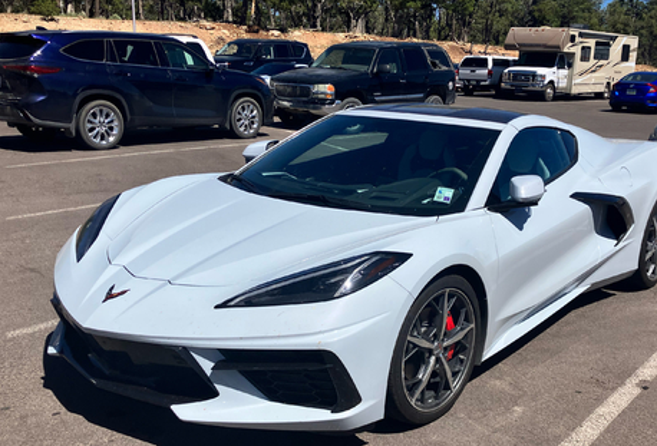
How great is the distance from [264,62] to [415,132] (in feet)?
58.9

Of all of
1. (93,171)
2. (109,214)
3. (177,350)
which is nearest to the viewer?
(177,350)

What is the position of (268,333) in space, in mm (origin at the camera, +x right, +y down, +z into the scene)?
(-236, 440, 2907)

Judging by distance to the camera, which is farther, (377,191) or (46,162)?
(46,162)

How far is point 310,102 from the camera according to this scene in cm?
1460

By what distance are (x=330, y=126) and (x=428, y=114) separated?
25.5 inches

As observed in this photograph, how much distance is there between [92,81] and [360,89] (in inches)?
213

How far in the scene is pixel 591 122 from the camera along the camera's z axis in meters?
21.6

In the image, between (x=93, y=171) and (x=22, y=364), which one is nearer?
(x=22, y=364)

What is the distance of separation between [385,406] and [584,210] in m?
2.19

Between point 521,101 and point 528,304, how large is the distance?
2727cm

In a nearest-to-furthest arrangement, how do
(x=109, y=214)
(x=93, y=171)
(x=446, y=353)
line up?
(x=446, y=353) → (x=109, y=214) → (x=93, y=171)

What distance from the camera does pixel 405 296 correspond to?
10.3ft

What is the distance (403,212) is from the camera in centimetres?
372

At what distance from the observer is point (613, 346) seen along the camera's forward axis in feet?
14.8

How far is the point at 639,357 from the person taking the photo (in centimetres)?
436

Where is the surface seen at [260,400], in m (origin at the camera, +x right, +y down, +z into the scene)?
(-0.28, 0.73, 2.98)

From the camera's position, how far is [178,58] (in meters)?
12.7

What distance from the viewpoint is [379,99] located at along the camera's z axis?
49.8ft

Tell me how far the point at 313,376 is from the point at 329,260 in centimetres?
52

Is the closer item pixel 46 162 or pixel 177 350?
pixel 177 350

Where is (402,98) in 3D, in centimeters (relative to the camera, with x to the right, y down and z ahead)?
(157, -265, 1555)

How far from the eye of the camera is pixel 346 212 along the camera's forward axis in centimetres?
373
